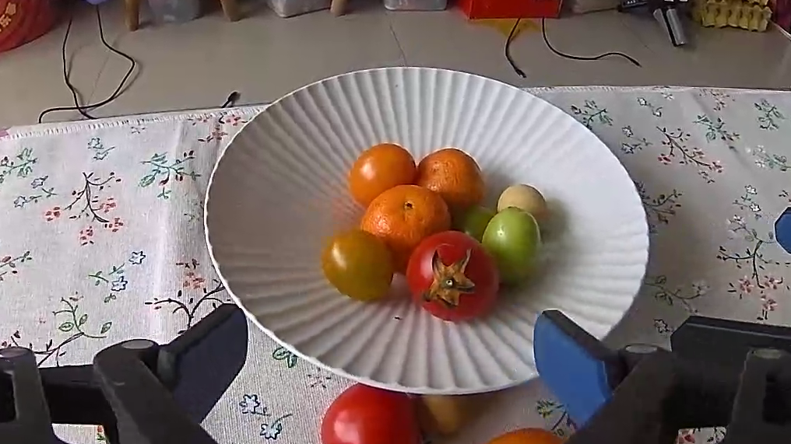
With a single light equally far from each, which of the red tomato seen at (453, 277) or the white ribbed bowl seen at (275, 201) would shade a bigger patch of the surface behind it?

the white ribbed bowl

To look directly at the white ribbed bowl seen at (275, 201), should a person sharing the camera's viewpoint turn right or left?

left

